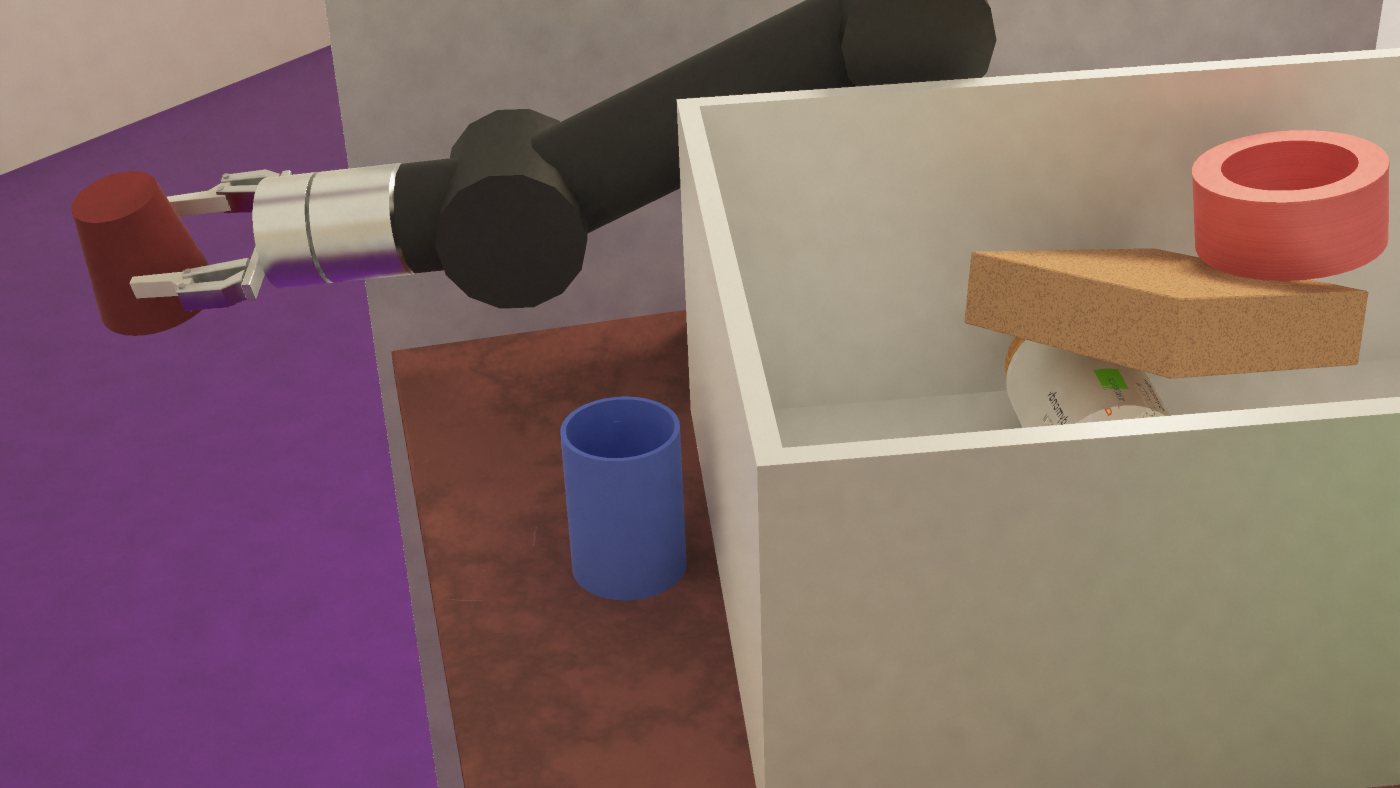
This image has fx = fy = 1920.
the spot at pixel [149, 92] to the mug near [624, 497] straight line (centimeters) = 328
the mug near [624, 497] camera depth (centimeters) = 106
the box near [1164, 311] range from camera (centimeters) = 100
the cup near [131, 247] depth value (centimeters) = 124
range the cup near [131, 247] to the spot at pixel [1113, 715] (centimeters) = 70
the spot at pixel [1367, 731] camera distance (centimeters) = 93
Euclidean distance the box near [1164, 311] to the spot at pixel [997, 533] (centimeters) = 22
